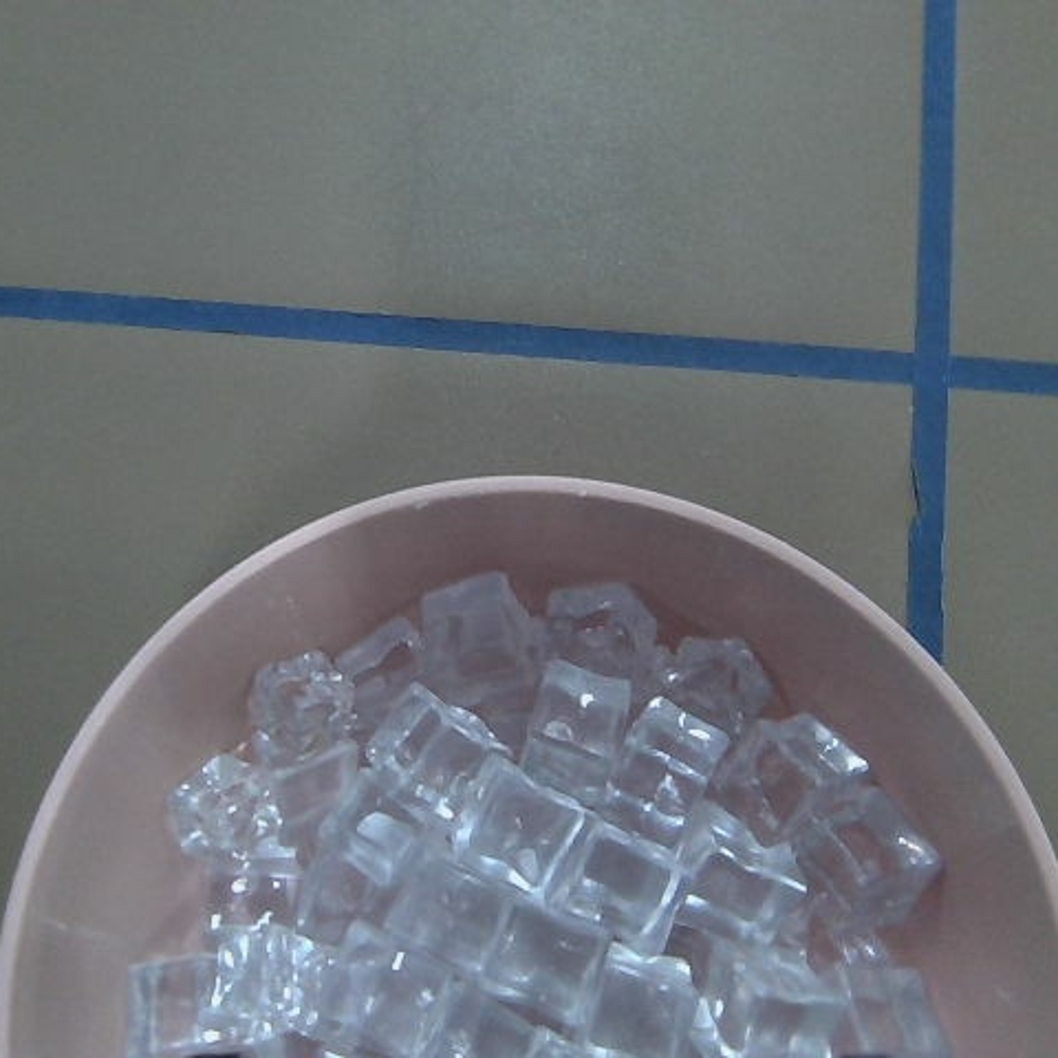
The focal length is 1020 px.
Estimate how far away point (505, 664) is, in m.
0.246
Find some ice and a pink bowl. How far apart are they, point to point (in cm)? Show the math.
Ice: at (580, 715), depth ≈ 23.7 cm
Pink bowl: at (104, 887), depth ≈ 22.1 cm
Gap across the image ≈ 11.1 cm
Depth gap = 23.7 − 22.1 = 1.6 cm
Total distance = √(gap across the image² + depth gap²) = √(11.1² + 1.6²) = 11.2 cm
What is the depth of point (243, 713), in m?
0.247
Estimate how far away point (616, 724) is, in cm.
23.6
